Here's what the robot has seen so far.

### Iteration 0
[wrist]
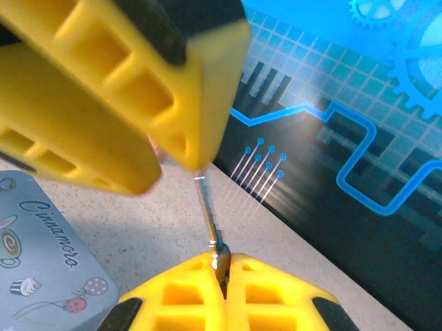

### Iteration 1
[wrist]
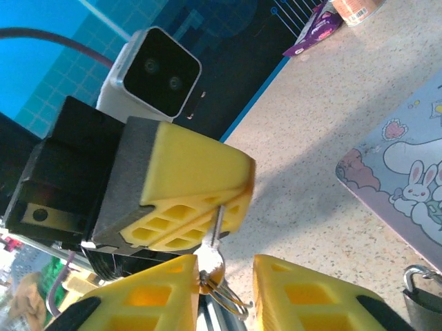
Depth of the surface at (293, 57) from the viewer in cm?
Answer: roughly 63.9 centimeters
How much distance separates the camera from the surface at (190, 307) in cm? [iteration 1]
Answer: roughly 7.4 centimeters
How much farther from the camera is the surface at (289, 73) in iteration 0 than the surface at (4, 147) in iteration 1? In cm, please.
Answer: 49.5 centimeters
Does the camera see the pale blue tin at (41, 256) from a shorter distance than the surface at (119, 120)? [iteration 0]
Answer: no
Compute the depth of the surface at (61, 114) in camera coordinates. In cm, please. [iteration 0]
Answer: roughly 7.7 centimeters
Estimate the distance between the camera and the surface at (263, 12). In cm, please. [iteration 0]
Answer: roughly 69.5 centimeters
